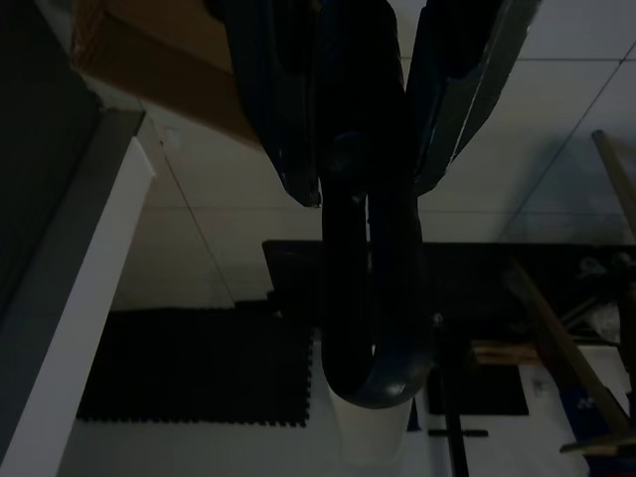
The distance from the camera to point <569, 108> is 891 mm.
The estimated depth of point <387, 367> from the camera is 64 mm.
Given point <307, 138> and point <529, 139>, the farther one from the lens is point <529, 139>.
